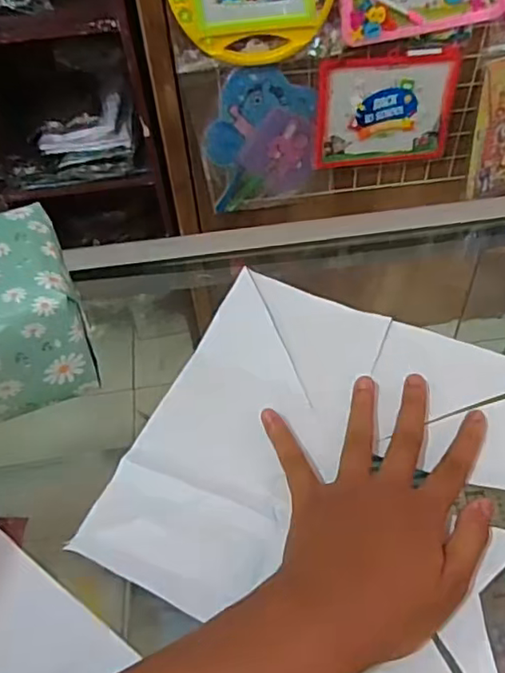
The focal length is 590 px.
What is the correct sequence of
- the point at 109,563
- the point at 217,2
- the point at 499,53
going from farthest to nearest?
the point at 499,53
the point at 217,2
the point at 109,563

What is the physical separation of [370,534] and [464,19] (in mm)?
1104

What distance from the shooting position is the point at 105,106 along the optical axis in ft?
4.279

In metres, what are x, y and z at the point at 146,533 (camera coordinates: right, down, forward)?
(-0.053, 0.099, 0.298)

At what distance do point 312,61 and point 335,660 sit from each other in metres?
1.098

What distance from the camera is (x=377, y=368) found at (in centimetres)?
36.5

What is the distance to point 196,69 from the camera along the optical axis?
3.702 ft

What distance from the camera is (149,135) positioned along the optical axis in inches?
49.15

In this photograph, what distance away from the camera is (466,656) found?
0.255 meters

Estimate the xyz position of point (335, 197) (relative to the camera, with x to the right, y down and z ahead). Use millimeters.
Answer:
(195, -324, 1379)

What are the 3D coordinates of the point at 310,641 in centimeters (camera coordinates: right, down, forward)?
(2.3, 11.9, 22.6)

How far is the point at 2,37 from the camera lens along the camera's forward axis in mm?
1068

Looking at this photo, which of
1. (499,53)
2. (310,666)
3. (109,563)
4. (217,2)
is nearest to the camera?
(310,666)

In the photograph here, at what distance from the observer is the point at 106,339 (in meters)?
1.677

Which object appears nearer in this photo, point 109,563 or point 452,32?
point 109,563

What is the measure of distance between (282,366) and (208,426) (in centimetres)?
6.0

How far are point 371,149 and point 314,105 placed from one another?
168mm

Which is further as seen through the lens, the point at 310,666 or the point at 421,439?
the point at 421,439

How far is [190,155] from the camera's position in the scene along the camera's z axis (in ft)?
4.169

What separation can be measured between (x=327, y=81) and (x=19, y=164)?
67.1 cm

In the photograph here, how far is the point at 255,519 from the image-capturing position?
306 millimetres

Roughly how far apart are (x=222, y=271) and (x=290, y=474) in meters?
1.187

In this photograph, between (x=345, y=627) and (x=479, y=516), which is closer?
(x=345, y=627)
